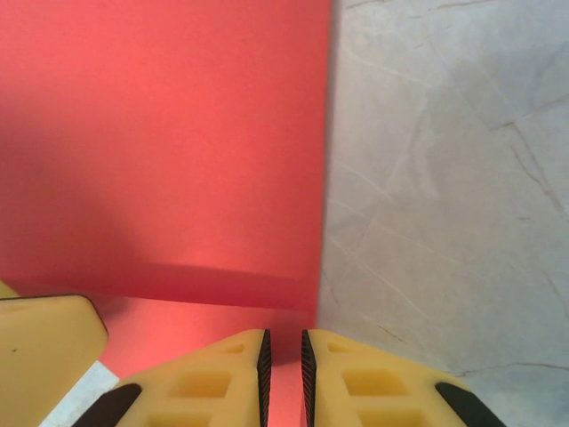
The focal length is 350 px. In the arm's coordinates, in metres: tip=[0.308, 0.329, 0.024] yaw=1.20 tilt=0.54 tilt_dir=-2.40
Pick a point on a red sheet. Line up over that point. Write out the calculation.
Red sheet: pixel (163, 122)
Going straight down, the gripper lands at: (294, 337)
Error right in the image ≈ -0.034 m
Error up in the image ≈ 0.059 m
Image right, in the arm's axes = (cos(yaw), sin(yaw)) = (cos(1.20), sin(1.20)) = (0.362, 0.932)
Image up, in the arm's axes = (-sin(yaw), cos(yaw)) = (-0.932, 0.362)
Move = error right × image right + error up × image up = -0.034 × (0.362, 0.932) + 0.059 × (-0.932, 0.362) = (-0.067, -0.010) m
Target = tip + move = (0.308, 0.329) + (-0.067, -0.010) = (0.241, 0.319) m
Distance to move = √((-0.067)² + (-0.010)²) = 0.068 m
Already lined up (within 0.02 m)? 0.068 ≥ 0.02, so no
